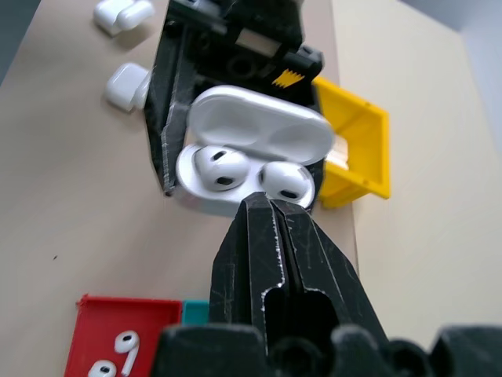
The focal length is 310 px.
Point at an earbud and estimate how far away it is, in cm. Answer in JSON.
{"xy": [222, 166], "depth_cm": 9.8}
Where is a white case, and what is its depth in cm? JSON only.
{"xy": [267, 127], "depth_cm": 10.6}
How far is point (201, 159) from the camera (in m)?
0.100
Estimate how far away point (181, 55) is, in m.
0.119
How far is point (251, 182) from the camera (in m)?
0.109
